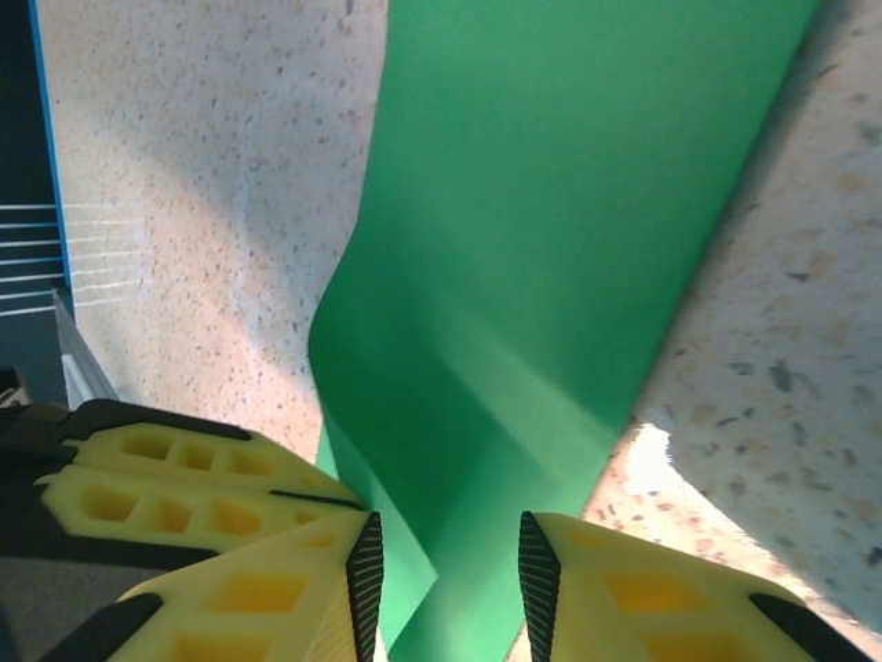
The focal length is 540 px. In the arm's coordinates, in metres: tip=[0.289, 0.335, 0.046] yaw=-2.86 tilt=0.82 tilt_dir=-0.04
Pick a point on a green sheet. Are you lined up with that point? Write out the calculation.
Green sheet: at (561, 144)
Where the gripper would land, going straight down: (572, 466)
Error right in the image ≈ -0.005 m
Error up in the image ≈ 0.067 m
Image right, in the arm's axes = (cos(yaw), sin(yaw)) = (cos(-2.86), sin(-2.86)) = (-0.961, -0.278)
Image up, in the arm's axes = (-sin(yaw), cos(yaw)) = (0.278, -0.961)
Move = error right · image right + error up · image up = -0.005 · (-0.961, -0.278) + 0.067 · (0.278, -0.961) = (0.023, -0.063) m
Target = tip + move = (0.289, 0.335) + (0.023, -0.063) = (0.312, 0.272) m
Distance to move = √(0.023² + (-0.063)²) = 0.067 m
Lined up (within 0.02 m)? 0.067 ≥ 0.02, so no
